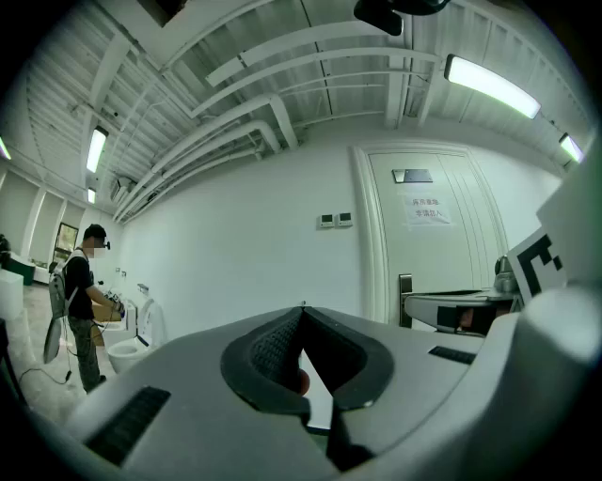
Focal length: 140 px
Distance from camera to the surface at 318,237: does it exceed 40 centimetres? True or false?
True

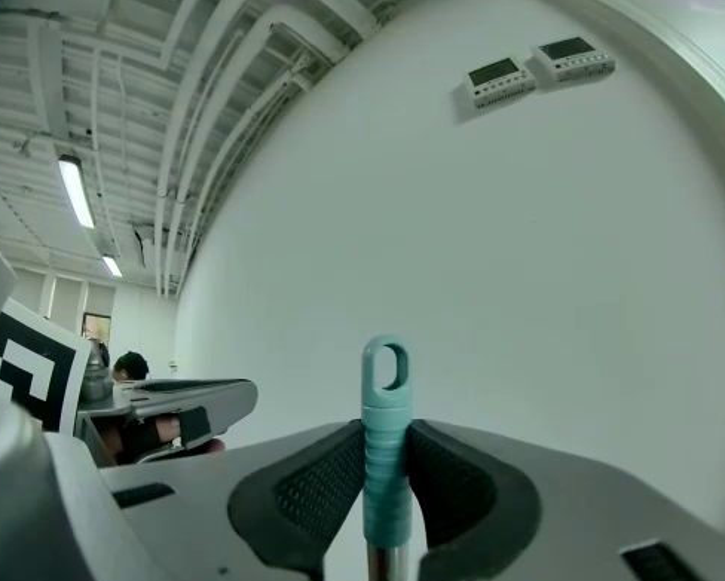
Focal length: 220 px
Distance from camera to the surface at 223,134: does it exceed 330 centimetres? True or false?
False

